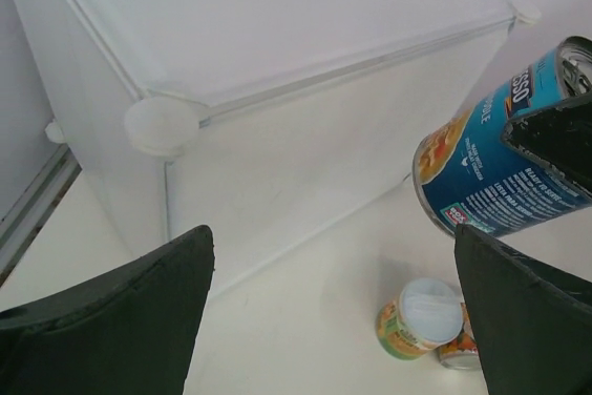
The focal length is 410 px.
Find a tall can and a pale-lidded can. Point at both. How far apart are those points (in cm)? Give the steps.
Tall can: pixel (472, 180), depth ≈ 22.6 cm
Pale-lidded can: pixel (421, 320), depth ≈ 44.2 cm
Gap across the image ≈ 15.0 cm
Depth gap = 44.2 − 22.6 = 21.6 cm
Straight-line distance = √(gap across the image² + depth gap²) = √(15.0² + 21.6²) = 26.3 cm
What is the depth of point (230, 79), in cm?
24.5
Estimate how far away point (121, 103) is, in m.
0.25
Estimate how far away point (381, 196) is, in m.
0.64
